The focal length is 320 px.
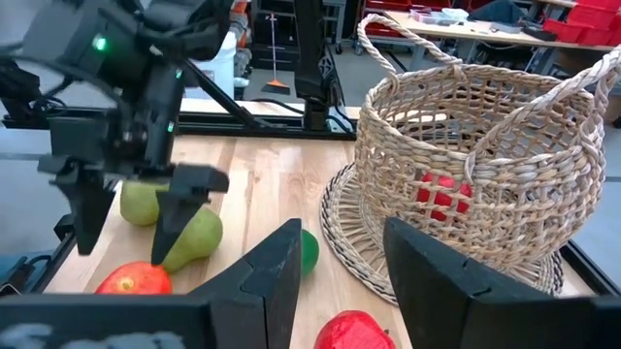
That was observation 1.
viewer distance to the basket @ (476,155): 0.301 m
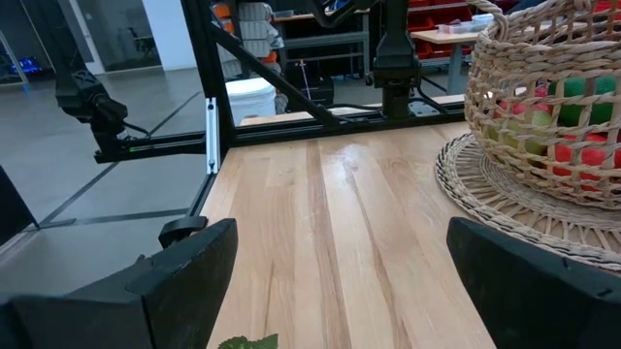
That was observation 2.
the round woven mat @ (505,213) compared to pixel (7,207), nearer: The round woven mat @ (505,213)
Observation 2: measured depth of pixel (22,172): 2.749 m
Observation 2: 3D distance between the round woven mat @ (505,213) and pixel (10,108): 6.774 m
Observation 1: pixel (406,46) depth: 3.722 m
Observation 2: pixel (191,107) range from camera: 3.942 m
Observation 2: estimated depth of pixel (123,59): 5.318 m
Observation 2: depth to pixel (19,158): 3.072 m
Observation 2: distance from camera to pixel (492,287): 0.084 m
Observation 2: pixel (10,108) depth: 4.862 m
